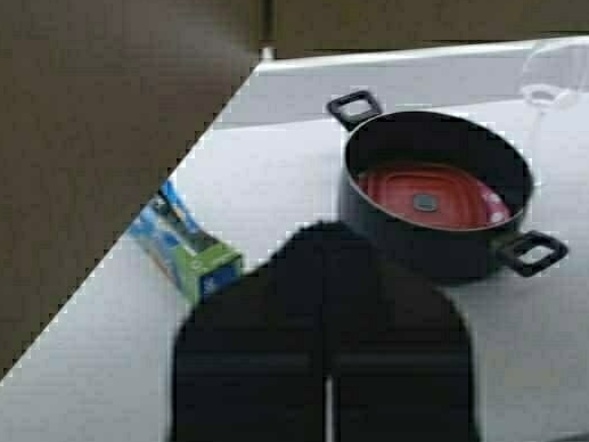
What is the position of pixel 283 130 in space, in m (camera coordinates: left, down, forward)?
(0.016, -0.128, 1.034)

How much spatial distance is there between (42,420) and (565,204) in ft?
2.271

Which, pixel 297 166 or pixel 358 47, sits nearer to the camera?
pixel 358 47

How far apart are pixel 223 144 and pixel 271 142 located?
0.065m

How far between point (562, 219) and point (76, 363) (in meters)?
0.623

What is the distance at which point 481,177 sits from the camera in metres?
0.941

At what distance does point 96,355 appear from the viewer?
756 mm

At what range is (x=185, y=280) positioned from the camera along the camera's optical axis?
0.787 meters

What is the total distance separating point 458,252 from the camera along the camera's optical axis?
0.793 meters

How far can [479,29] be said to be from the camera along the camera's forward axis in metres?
0.638

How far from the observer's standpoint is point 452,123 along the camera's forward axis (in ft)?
3.038

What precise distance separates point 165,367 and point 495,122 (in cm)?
62.4

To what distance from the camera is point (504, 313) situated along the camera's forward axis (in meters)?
0.819

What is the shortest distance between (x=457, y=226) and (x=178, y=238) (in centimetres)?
33.3

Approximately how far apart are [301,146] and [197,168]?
0.477 ft

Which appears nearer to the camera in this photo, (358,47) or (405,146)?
(358,47)

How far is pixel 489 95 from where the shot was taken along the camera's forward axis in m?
1.110

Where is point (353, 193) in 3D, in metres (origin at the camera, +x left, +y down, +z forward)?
(-0.068, -0.032, 0.837)

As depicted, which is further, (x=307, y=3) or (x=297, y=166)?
(x=297, y=166)

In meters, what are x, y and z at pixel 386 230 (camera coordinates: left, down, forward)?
(-0.102, 0.011, 0.808)

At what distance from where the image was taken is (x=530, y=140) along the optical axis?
1.057 metres
